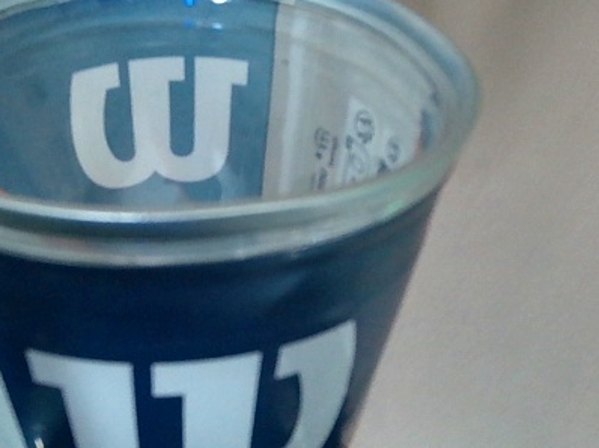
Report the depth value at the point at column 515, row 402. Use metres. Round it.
About 0.25m.

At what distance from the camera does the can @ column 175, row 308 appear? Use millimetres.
I'd estimate 62mm.

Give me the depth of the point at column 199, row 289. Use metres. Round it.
About 0.06m.

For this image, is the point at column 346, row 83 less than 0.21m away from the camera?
Yep

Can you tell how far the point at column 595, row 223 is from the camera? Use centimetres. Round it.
Looks like 20cm.

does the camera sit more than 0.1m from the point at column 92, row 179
Yep

